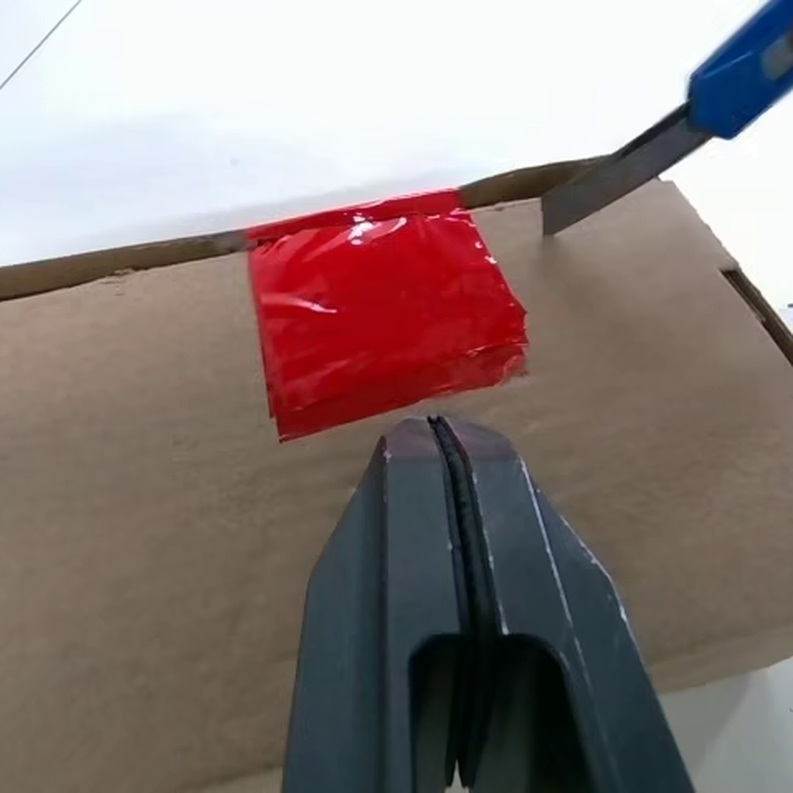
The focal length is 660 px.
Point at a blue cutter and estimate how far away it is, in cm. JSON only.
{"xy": [782, 45], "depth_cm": 9.8}
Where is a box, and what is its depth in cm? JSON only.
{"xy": [129, 532], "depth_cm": 9.7}
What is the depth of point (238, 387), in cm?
11.1
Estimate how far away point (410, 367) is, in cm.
11.1
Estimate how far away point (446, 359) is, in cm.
11.2
